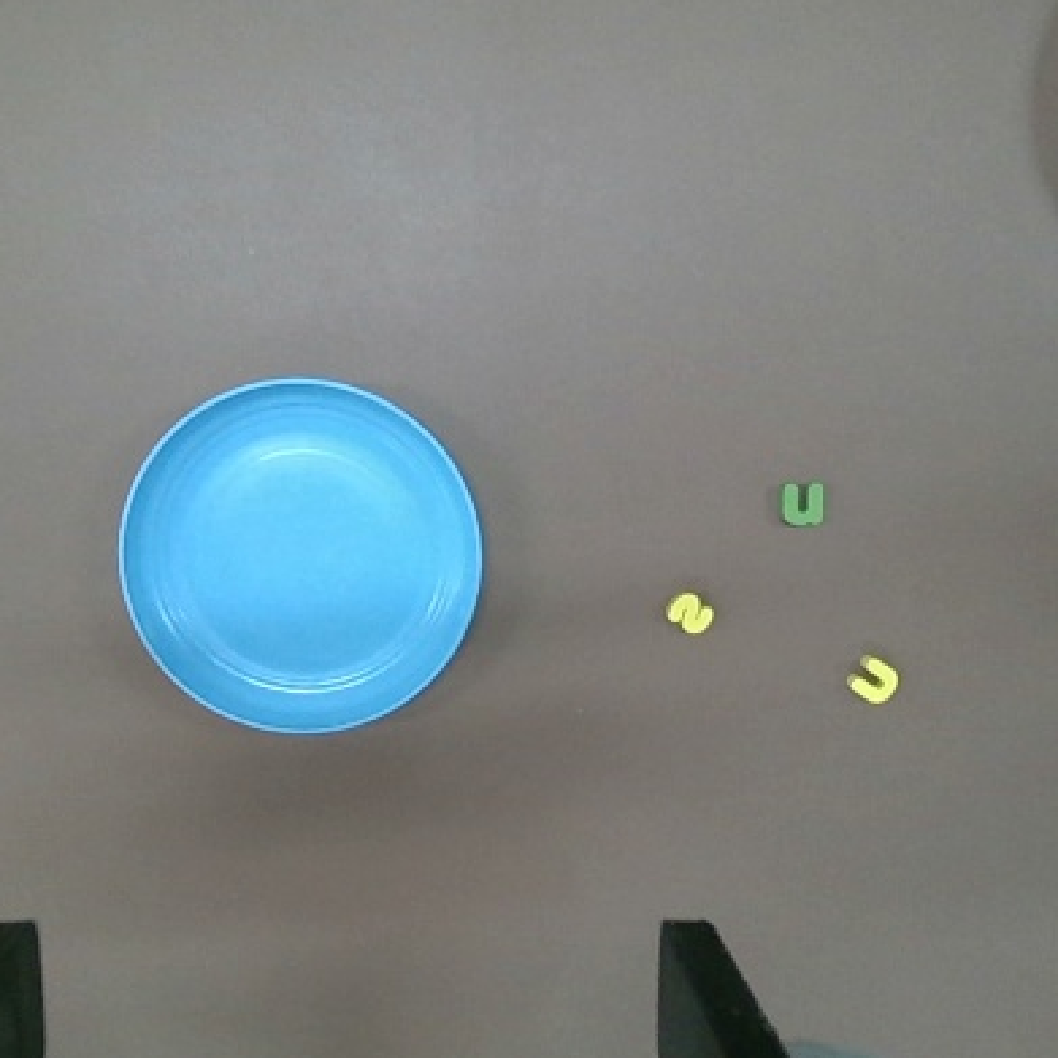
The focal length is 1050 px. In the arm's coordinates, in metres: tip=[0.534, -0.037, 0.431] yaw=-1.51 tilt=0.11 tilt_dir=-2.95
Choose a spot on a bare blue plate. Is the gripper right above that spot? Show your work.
Bare blue plate: at (299, 556)
Where the gripper would land: (390, 510)
Gap right in the picture ≈ -0.053 m
Gap up in the picture ≈ -0.025 m
Picture right, in the arm's axes = (cos(yaw), sin(yaw)) = (cos(-1.51), sin(-1.51)) = (0.061, -0.998)
Picture up, in the arm's axes = (-sin(yaw), cos(yaw)) = (0.998, 0.061)
Move = gap right × picture right + gap up × picture up = -0.053 × (0.061, -0.998) + (-0.025) × (0.998, 0.061) = (-0.028, 0.051) m
New position = tip + move = (0.534, -0.037) + (-0.028, 0.051) = (0.506, 0.014) m
Length of the move = √((-0.028)² + 0.051²) = 0.058 m
Lined up (within 0.02 m)? 0.058 ≥ 0.02, so no
